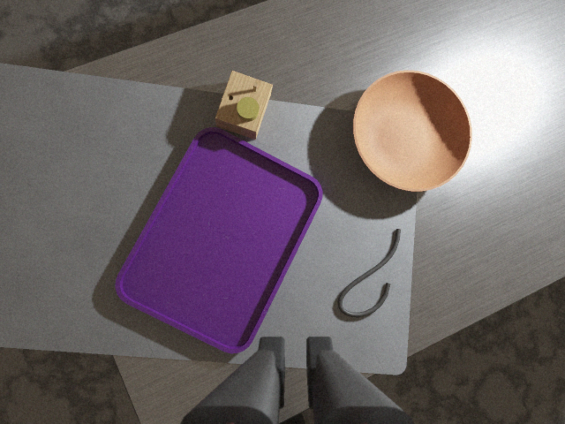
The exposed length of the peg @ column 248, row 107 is 1.2 centimetres.
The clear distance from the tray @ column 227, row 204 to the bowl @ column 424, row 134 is 6.1 centimetres.
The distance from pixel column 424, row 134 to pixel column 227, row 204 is 28.4 centimetres.
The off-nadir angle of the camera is 8 deg.
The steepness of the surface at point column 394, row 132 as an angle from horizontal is 0 deg.
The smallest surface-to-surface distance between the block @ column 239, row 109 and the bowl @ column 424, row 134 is 10.9 centimetres.
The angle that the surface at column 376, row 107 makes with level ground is 32 deg.
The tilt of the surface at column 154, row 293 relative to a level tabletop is 0 deg.
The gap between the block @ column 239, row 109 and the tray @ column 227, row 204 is 0.5 centimetres.
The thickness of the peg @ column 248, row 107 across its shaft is 2.7 centimetres.
